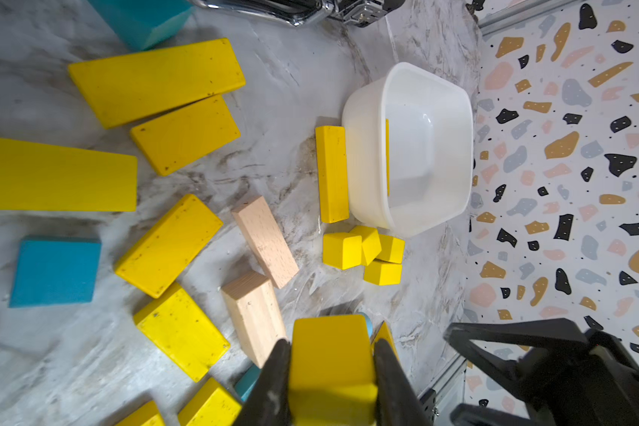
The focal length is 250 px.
In terms of distance from the viewer, the yellow bar is, compared with the yellow block at [330, 368], farther.
Toward the yellow block at [330, 368], the yellow bar must move in the image in this vertical direction: down.
